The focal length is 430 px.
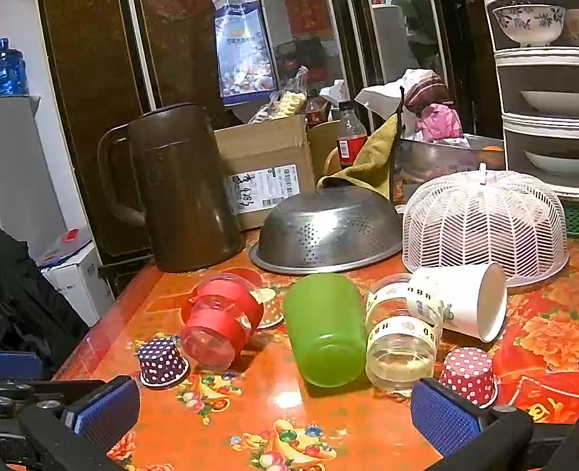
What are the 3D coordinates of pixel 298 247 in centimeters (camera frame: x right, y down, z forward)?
(1.2, 1.6, 58.2)

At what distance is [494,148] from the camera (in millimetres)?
727

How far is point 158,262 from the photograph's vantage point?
2.225 ft

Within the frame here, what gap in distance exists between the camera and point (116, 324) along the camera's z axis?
20.39 inches

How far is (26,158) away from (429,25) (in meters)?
1.551

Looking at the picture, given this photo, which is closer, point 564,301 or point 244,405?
point 244,405

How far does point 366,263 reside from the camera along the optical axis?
1.813ft

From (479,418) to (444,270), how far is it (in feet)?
0.931

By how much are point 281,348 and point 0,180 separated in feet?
4.500

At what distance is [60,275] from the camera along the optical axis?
3.912ft

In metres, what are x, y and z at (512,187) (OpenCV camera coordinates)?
(0.258, -0.061, 0.447)

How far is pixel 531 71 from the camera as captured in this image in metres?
0.509

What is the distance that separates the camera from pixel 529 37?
468mm

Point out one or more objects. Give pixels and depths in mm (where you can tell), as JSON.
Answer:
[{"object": "white paper cup", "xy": [464, 297], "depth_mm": 322}, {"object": "clear labelled cup", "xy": [401, 342]}]

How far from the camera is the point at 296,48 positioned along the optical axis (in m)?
1.138

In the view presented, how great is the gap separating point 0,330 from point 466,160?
3.826 feet

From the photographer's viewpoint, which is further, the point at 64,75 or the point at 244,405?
the point at 64,75

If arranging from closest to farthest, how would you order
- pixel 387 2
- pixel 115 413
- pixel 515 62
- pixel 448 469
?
pixel 448 469, pixel 115 413, pixel 515 62, pixel 387 2
